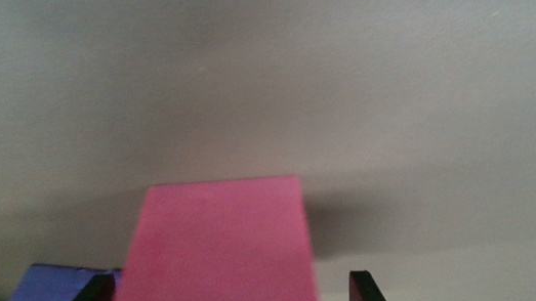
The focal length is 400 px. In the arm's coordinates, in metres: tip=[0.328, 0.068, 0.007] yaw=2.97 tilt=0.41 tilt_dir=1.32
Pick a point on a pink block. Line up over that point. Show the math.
Pink block: pixel (217, 292)
Spot straight below the gripper: (235, 252)
Offset right in the picture ≈ 0.000 m
Offset up in the picture ≈ 0.036 m (measured parallel to the ground, though from here the point appears below the landing spot)
Picture right, in the arm's axes = (cos(yaw), sin(yaw)) = (cos(2.97), sin(2.97)) = (-0.985, 0.171)
Picture up, in the arm's axes = (-sin(yaw), cos(yaw)) = (-0.171, -0.985)
Move = offset right * picture right + offset up * picture up = 0.000 * (-0.985, 0.171) + 0.036 * (-0.171, -0.985) = (-0.006, -0.035) m
Goal = tip + move = (0.328, 0.068) + (-0.006, -0.035) = (0.322, 0.033) m
Distance to move = sqrt((-0.006)^2 + (-0.035)^2) = 0.036 m
Already lined up (within 0.02 m)? 0.036 >= 0.02, so no
